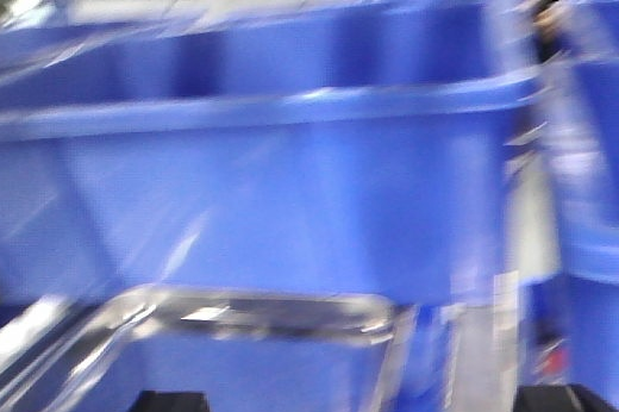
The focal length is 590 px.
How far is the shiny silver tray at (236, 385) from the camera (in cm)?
44.3
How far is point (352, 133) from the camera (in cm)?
37.4
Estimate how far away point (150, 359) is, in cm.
46.9
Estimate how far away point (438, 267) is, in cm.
42.4
